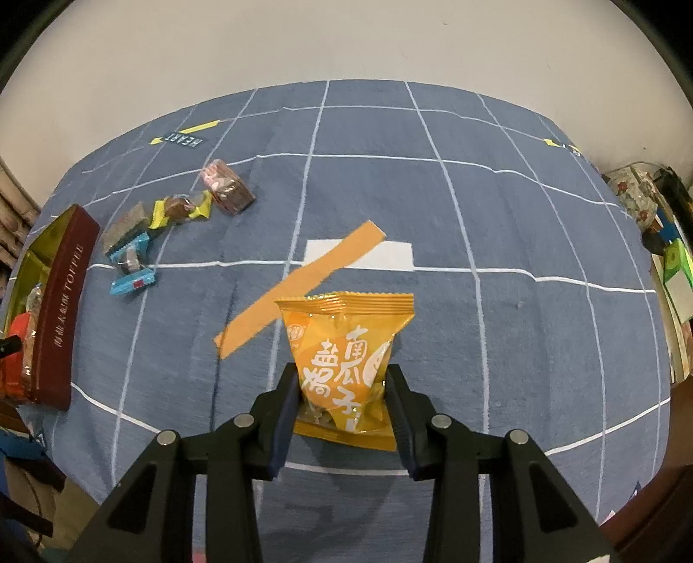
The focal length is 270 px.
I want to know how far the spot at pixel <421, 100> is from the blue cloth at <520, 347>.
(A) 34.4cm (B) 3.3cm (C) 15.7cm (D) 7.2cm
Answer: (A) 34.4cm
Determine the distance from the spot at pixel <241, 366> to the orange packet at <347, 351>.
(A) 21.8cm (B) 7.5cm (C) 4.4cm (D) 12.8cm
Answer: (B) 7.5cm
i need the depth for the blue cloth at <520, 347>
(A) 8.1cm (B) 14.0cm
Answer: (B) 14.0cm
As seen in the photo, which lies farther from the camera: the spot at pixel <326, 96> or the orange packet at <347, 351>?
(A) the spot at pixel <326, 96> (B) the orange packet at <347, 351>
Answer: (A) the spot at pixel <326, 96>
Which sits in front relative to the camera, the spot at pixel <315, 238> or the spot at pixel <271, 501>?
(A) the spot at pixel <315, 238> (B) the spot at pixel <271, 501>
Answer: (B) the spot at pixel <271, 501>
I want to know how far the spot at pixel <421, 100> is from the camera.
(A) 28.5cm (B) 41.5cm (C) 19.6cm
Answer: (A) 28.5cm
